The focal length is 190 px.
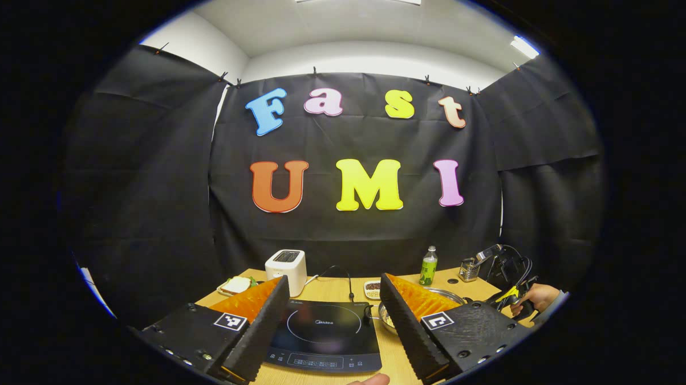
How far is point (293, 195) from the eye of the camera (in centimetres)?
90.2

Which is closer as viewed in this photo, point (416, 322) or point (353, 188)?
point (416, 322)

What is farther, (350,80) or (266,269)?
(350,80)

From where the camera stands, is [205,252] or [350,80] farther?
[350,80]

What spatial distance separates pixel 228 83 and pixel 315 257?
56.93 inches

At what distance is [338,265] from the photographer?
0.860 meters

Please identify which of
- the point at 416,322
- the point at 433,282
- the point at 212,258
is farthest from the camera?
the point at 212,258

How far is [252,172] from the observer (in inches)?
35.29

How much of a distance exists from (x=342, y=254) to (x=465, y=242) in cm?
75.4

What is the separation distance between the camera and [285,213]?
885mm

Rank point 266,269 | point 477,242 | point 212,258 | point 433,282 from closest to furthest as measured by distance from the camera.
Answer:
1. point 266,269
2. point 433,282
3. point 212,258
4. point 477,242

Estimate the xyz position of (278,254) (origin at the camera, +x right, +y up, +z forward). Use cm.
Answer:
(-25.1, -27.6, 64.1)

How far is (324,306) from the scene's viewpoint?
1.471 feet

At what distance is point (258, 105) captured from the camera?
0.923m

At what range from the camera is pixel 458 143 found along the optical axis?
3.179 ft

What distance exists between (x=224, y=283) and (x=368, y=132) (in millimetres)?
1069

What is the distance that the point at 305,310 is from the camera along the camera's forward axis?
0.412 metres

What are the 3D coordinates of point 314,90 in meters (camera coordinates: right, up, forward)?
(-0.169, 0.714, 0.950)

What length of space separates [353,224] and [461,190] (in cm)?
69.5

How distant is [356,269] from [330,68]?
150.2 cm

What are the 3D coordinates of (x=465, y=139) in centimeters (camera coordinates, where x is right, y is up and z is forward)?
(81.4, 40.6, 96.3)

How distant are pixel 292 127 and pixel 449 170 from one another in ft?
3.114

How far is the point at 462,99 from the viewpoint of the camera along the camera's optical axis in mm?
1019
